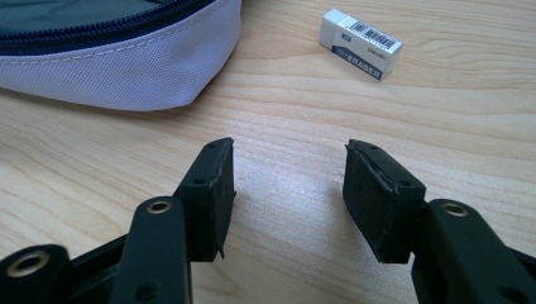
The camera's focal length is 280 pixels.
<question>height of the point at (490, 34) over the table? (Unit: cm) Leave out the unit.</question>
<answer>0.0</answer>
